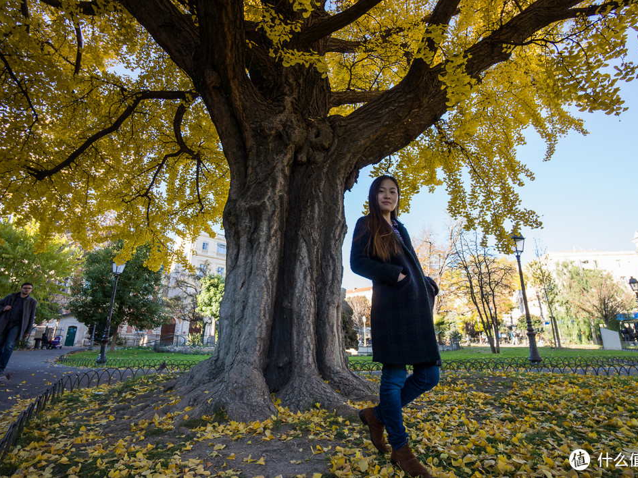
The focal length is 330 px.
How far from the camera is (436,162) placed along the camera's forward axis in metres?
7.32

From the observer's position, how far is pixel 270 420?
288 centimetres

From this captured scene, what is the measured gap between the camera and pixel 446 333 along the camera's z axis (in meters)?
25.7

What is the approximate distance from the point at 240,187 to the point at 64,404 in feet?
11.3

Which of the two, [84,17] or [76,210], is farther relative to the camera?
[76,210]

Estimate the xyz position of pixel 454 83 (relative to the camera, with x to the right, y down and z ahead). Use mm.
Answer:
(1671, -1922, 4070)

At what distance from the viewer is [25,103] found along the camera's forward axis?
20.7ft

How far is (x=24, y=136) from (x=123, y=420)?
6422 millimetres

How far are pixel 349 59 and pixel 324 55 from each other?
6.98ft

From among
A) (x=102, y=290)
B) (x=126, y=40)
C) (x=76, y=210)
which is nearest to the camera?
(x=126, y=40)

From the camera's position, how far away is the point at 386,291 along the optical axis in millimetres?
2203

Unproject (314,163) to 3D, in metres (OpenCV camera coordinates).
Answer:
(-0.06, -1.07, 4.70)

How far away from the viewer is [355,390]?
12.3ft

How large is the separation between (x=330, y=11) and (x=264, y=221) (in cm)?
504

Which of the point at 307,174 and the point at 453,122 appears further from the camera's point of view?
the point at 453,122

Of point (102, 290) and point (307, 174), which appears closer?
point (307, 174)

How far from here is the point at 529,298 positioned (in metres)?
41.8

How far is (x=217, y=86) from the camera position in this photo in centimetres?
426

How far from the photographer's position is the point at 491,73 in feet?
21.7

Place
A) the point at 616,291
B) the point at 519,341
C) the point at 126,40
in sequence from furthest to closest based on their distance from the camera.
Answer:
the point at 519,341 → the point at 616,291 → the point at 126,40

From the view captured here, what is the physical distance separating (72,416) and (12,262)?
1575cm

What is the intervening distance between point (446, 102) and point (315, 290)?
318cm

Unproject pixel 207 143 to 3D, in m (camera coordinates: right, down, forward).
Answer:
(-2.73, -2.35, 8.10)
